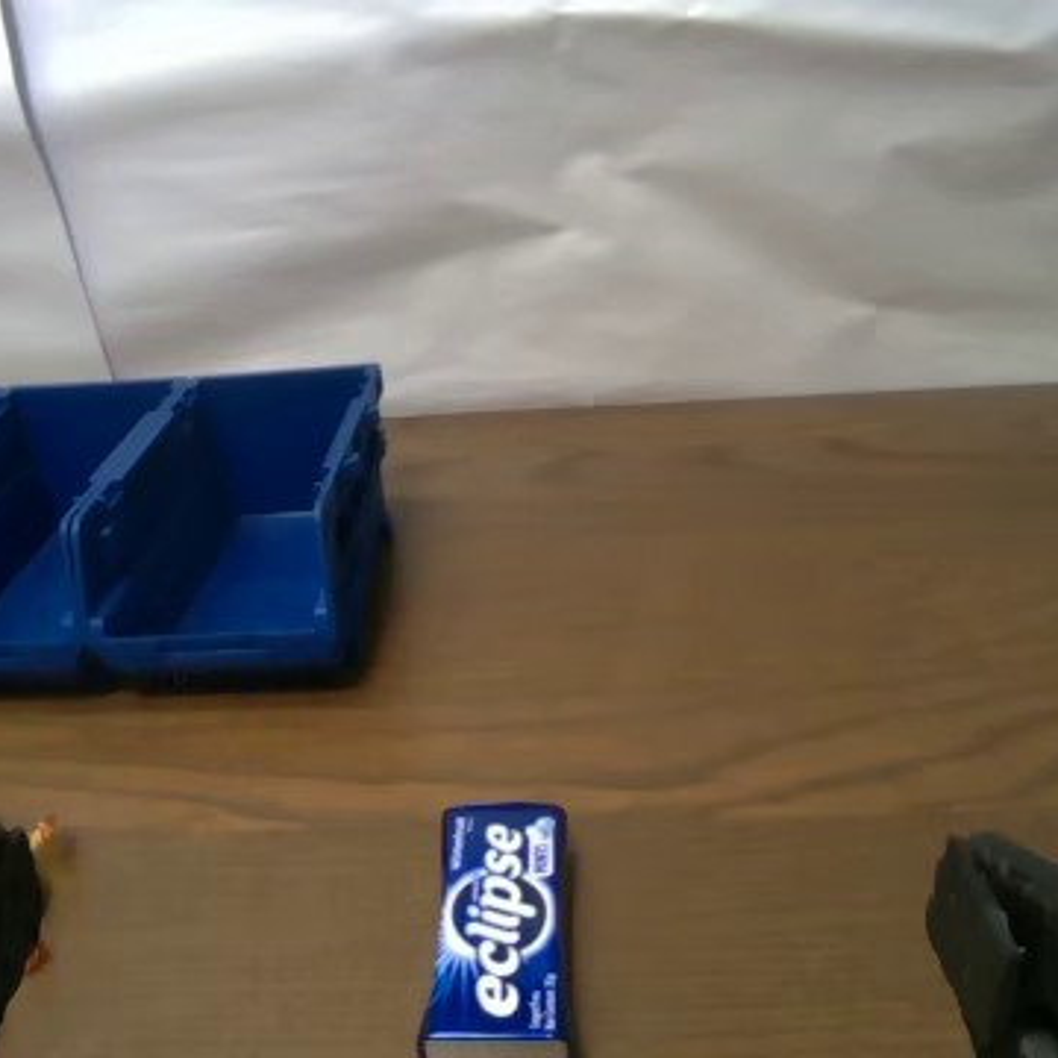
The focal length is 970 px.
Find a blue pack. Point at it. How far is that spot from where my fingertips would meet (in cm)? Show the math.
Where the fingertips would meet: at (496, 834), depth ≈ 9.9 cm
Blue pack: at (504, 988), depth ≈ 23.9 cm
Ahead = object depth - fingertip depth = 23.9 - 9.9 = 14.0 cm
Right of the fingertips ≈ 0.2 cm
Down from the fingertips ≈ 8.1 cm
Straight-line distance = √(ahead² + right² + down²) = √(14.0² + 0.2² + 8.1²) = 16.2 cm
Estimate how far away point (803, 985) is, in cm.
26.6
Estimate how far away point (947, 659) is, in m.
0.38
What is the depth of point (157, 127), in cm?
53.0
